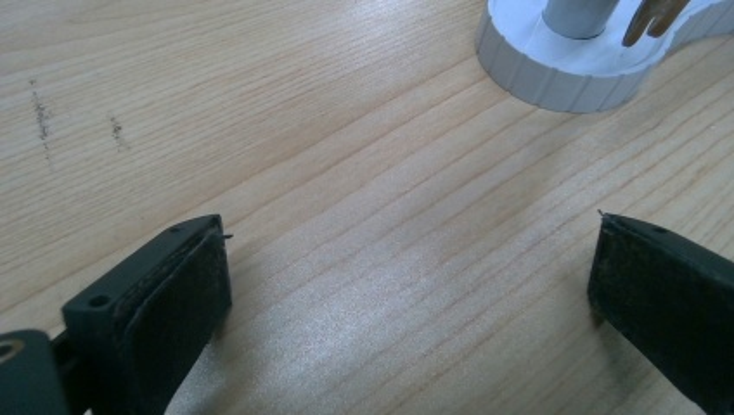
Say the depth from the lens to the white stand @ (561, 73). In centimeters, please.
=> 11.2
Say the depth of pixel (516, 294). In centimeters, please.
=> 9.6
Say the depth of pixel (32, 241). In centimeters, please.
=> 10.4
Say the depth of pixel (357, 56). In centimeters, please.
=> 13.5
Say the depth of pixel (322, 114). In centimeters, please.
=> 12.3
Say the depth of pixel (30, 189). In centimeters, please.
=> 11.1
